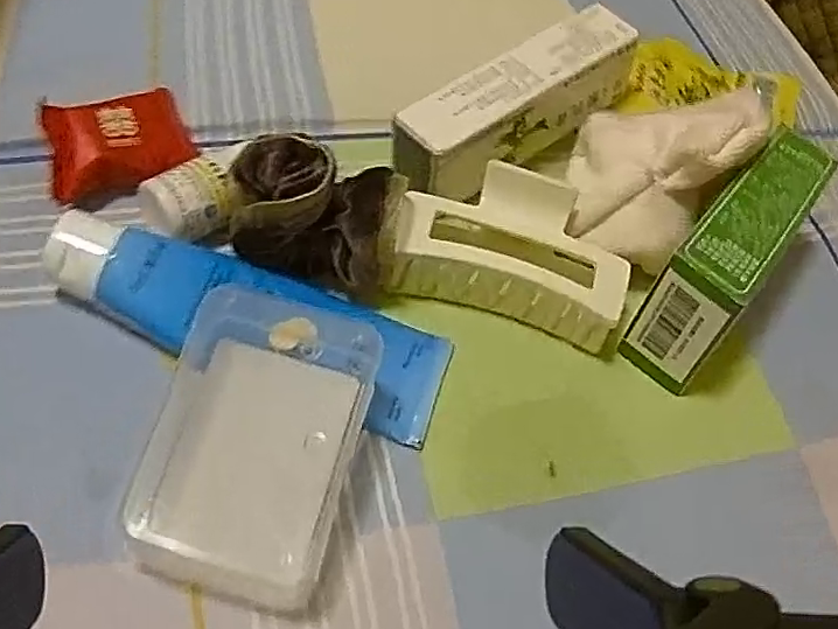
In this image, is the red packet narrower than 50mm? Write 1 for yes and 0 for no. 1
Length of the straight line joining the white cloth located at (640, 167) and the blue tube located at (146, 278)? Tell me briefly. Straight line: 181mm.
